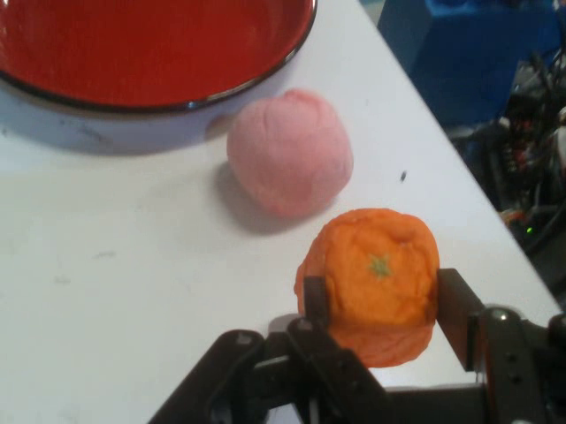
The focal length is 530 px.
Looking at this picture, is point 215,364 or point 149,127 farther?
point 149,127

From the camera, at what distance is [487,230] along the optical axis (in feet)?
1.123

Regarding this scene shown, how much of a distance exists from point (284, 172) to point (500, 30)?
79.7cm

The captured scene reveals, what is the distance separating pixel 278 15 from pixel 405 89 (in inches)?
4.37

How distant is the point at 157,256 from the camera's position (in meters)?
0.300

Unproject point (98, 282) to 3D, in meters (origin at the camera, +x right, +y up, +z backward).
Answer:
(-0.099, -0.038, -0.288)

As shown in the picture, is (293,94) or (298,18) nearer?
(293,94)

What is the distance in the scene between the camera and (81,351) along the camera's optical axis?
0.882 feet

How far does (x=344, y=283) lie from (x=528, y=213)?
539mm

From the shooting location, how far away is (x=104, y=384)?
262 mm

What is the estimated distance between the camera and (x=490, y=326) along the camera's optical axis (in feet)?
0.413

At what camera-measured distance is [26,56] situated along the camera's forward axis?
0.357 meters

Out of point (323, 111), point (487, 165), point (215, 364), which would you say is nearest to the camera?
point (215, 364)

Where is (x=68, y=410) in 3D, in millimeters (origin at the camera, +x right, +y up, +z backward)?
(-101, -94, -254)

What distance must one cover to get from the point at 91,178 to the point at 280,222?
0.116 metres

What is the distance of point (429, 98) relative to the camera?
1.034m

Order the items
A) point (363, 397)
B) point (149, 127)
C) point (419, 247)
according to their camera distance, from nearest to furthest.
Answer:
point (363, 397) → point (419, 247) → point (149, 127)

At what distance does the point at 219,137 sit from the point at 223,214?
59 mm

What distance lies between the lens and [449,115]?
108.9cm

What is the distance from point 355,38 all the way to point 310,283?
29.7 centimetres

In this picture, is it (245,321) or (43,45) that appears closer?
(245,321)

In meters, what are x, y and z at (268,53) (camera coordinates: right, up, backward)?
(-0.011, 0.112, -0.380)

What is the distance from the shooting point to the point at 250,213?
0.324 meters
